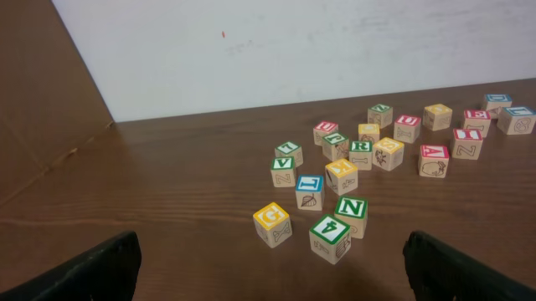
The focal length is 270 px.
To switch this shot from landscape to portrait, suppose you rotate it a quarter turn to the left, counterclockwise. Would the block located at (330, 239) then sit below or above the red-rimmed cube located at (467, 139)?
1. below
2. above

1. below

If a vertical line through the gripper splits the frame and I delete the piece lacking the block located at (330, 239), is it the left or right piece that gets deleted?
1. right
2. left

2. left

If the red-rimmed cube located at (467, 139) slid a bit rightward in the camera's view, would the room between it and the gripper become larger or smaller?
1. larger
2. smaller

1. larger

